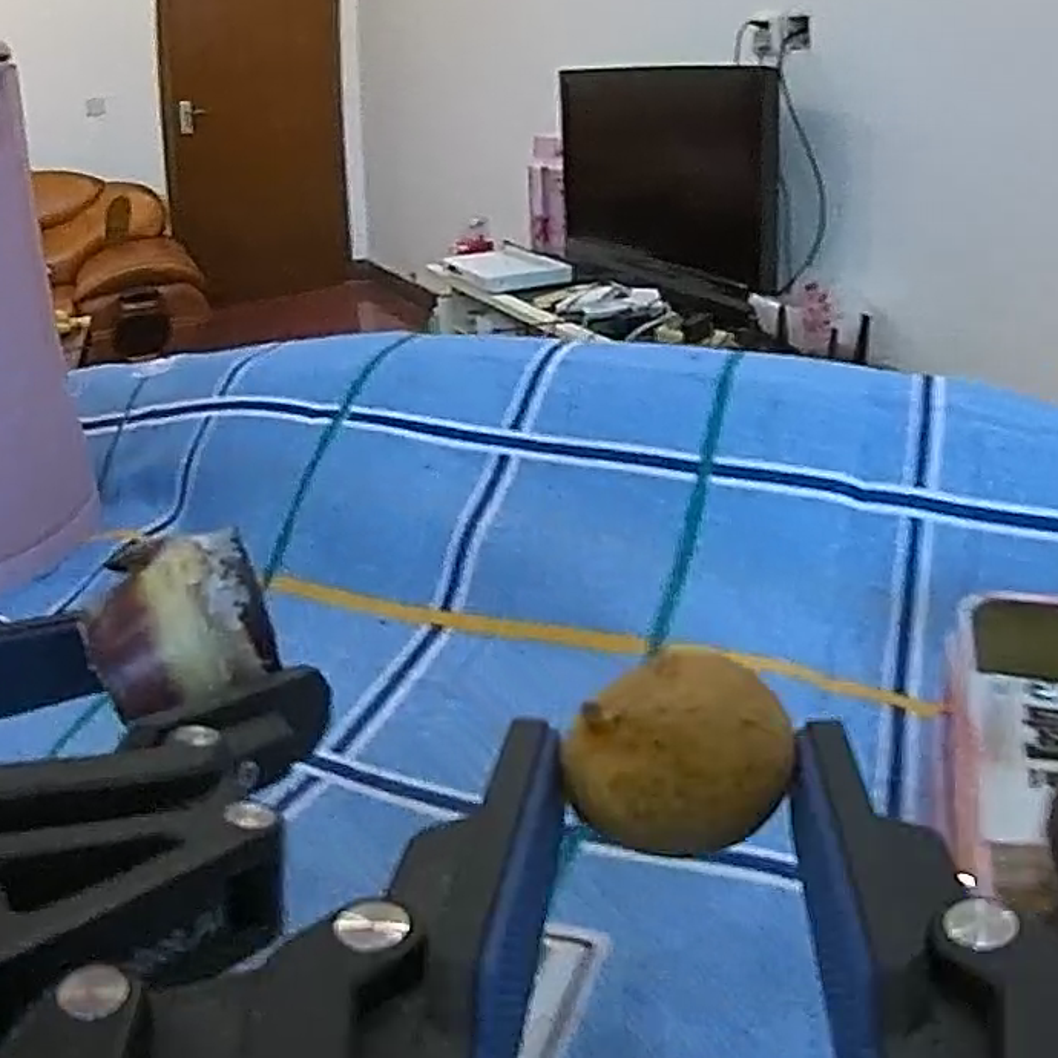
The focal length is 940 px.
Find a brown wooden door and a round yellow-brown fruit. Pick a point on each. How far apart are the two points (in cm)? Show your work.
Brown wooden door: pixel (247, 77), depth ≈ 372.0 cm
Round yellow-brown fruit: pixel (680, 752), depth ≈ 10.7 cm
Gap across the image ≈ 283.1 cm
Depth gap = 372.0 - 10.7 = 361.3 cm
Straight-line distance = √(gap across the image² + depth gap²) = √(283.1² + 361.3²) = 459.0 cm
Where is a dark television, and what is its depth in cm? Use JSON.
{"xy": [675, 175], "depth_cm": 188.6}
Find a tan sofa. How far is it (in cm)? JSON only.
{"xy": [112, 253], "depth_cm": 305.3}
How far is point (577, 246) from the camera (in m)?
2.30
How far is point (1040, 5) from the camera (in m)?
1.21
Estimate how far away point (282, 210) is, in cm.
406.0
